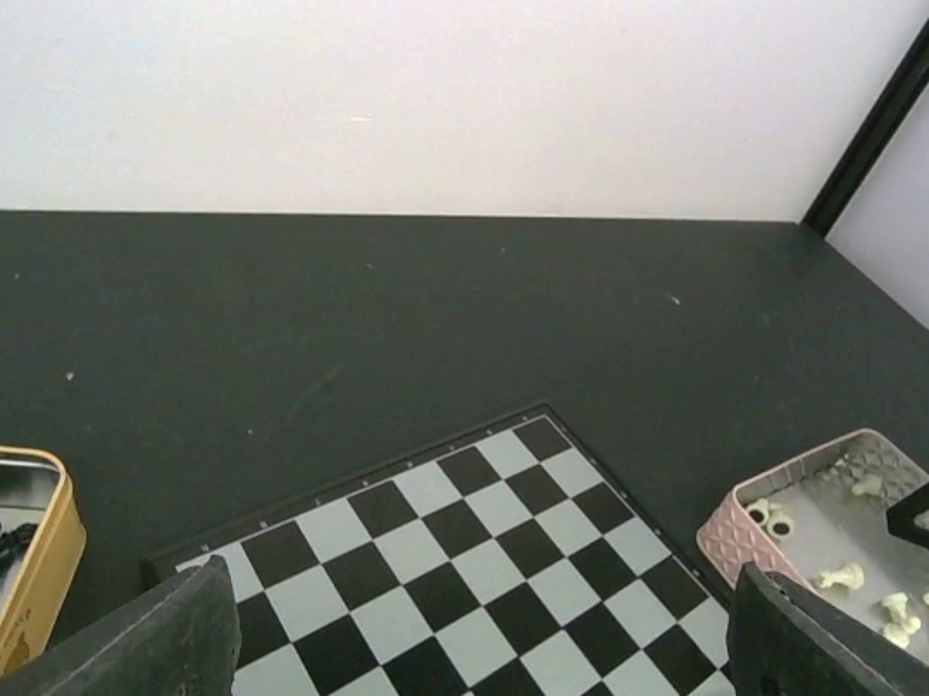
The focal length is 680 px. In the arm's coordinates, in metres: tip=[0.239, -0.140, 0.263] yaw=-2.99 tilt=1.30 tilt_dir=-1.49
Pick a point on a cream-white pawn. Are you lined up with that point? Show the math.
Cream-white pawn: pixel (848, 574)
Going straight down, the gripper lands: below the picture
Offset right in the picture ≈ 0.310 m
Offset up in the picture ≈ 0.200 m
Picture right, in the arm's axes = (cos(yaw), sin(yaw)) = (cos(-2.99), sin(-2.99)) = (-0.989, -0.151)
Picture up, in the arm's axes = (-sin(yaw), cos(yaw)) = (0.151, -0.989)
Move = offset right × picture right + offset up × picture up = 0.310 × (-0.989, -0.151) + 0.200 × (0.151, -0.989) = (-0.276, -0.245) m
New position = tip + move = (0.239, -0.140) + (-0.276, -0.245) = (-0.037, -0.385) m
Length of the move = √((-0.276)² + (-0.245)²) = 0.369 m
Lined up (within 0.02 m)? 0.369 ≥ 0.02, so no
